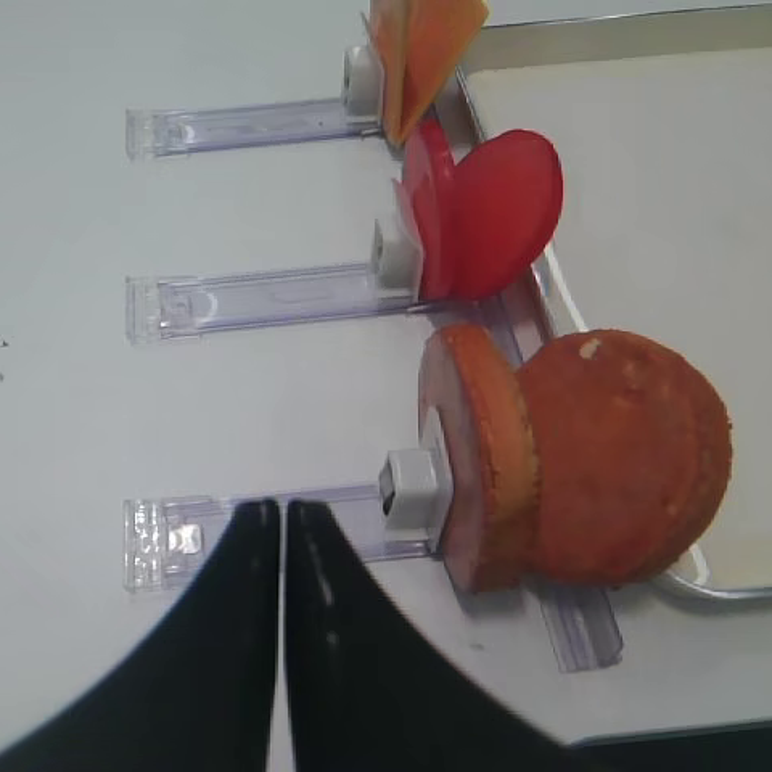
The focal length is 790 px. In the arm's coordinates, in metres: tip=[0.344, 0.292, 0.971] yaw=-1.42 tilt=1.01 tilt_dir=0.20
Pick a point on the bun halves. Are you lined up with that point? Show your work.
Bun halves: at (573, 459)
Going straight down, the gripper lands at: (319, 762)
Error right in the picture ≈ 0.098 m
Error up in the picture ≈ 0.089 m
Picture right, in the arm's axes = (cos(yaw), sin(yaw)) = (cos(-1.42), sin(-1.42)) = (0.150, -0.989)
Picture up, in the arm's axes = (-sin(yaw), cos(yaw)) = (0.989, 0.150)
Move = error right · picture right + error up · picture up = 0.098 · (0.150, -0.989) + 0.089 · (0.989, 0.150) = (0.103, -0.084) m
Target = tip + move = (0.344, 0.292) + (0.103, -0.084) = (0.447, 0.208) m
Distance to move = √(0.103² + (-0.084)²) = 0.133 m
Lined up (within 0.02 m)? 0.133 ≥ 0.02, so no
